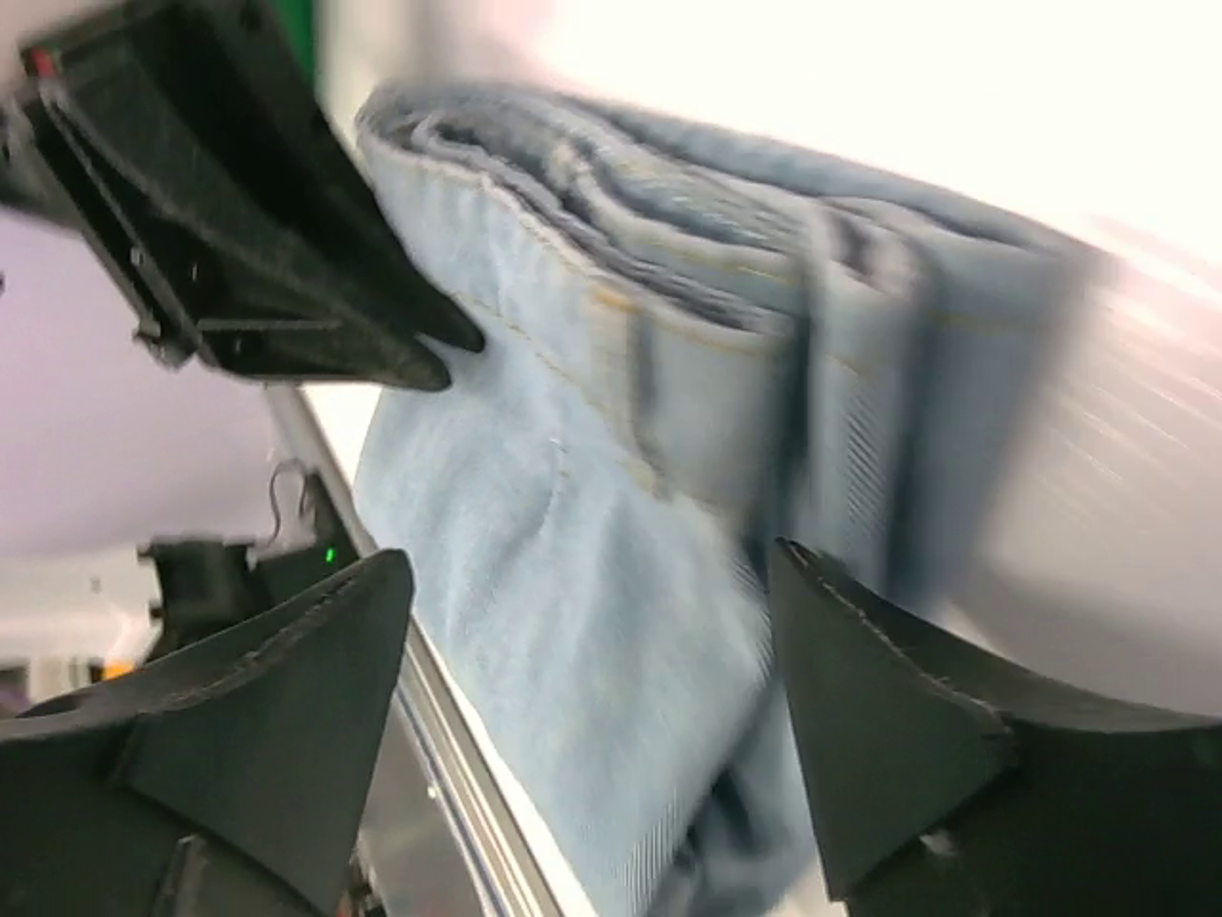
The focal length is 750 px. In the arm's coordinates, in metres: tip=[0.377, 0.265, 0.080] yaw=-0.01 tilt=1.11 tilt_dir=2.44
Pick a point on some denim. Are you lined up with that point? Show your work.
Denim: at (757, 339)
Spot straight below the gripper: (697, 520)
Offset right in the image ≈ 0.028 m
Offset up in the image ≈ 0.043 m
Image right, in the arm's axes = (cos(yaw), sin(yaw)) = (cos(-0.01), sin(-0.01)) = (1.000, -0.010)
Image up, in the arm's axes = (-sin(yaw), cos(yaw)) = (0.010, 1.000)
Move = offset right * image right + offset up * image up = 0.028 * (1.000, -0.010) + 0.043 * (0.010, 1.000) = (0.028, 0.043) m
New position = tip + move = (0.377, 0.265) + (0.028, 0.043) = (0.405, 0.308) m
Distance to move = sqrt(0.028^2 + 0.043^2) = 0.051 m
Lined up (within 0.02 m)? 0.051 >= 0.02, so no
